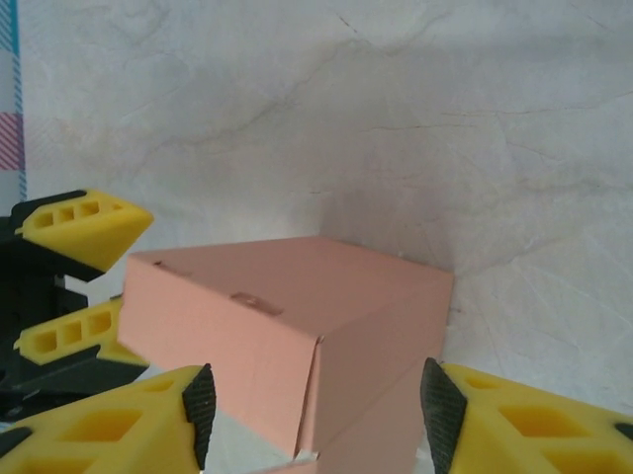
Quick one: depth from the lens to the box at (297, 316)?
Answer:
5.0 in.
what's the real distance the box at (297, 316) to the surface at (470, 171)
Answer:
5.9 in.
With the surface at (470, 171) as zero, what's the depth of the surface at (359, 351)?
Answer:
-3.4 in.
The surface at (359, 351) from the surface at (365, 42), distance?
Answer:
7.9 in.
